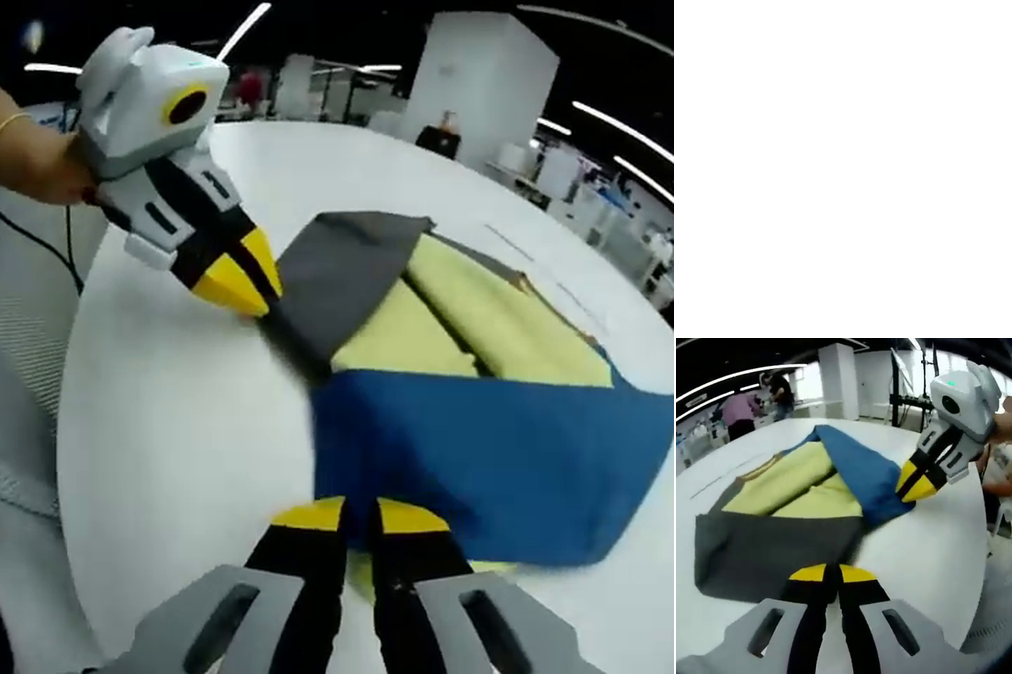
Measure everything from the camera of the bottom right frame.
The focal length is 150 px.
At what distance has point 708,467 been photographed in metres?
0.397

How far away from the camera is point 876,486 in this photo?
183 mm

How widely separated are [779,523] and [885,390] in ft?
16.077

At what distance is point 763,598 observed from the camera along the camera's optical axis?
4.10 inches

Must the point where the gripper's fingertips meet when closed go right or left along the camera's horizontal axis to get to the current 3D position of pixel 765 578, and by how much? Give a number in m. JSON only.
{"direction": "left", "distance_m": 0.061}

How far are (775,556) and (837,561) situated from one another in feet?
0.204

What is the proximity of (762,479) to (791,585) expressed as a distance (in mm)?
184

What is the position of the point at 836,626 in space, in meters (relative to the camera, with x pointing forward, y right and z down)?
(0.094, -0.004, 0.101)

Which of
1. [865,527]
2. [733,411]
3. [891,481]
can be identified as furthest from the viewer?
[733,411]

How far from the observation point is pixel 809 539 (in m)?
0.142

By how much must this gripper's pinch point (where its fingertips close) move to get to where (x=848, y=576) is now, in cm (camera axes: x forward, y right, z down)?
(-2.9, 1.7, 0.1)

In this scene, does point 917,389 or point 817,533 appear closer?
point 817,533

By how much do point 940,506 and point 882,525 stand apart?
4.12 inches

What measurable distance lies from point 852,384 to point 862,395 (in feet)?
2.114

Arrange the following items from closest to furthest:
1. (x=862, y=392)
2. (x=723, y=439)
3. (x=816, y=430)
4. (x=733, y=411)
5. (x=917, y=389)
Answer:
(x=816, y=430)
(x=733, y=411)
(x=723, y=439)
(x=917, y=389)
(x=862, y=392)

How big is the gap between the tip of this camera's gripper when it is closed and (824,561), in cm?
0.5

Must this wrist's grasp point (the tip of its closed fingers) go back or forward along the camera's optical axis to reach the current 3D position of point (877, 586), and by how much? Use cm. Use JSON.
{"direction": "back", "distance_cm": 4.5}

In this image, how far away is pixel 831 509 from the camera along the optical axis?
19.4 cm

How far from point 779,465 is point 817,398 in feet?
16.742

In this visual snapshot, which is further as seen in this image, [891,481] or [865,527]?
[891,481]

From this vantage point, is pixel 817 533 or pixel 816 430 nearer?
pixel 817 533

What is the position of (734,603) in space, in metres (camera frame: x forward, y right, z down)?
(0.096, -0.110, 0.103)

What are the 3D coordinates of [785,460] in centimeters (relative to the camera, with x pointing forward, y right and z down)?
(24.2, -10.3, -8.1)

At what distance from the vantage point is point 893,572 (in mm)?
130

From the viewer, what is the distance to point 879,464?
0.217m

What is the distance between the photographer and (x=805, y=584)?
0.269ft

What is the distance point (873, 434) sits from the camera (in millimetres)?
455
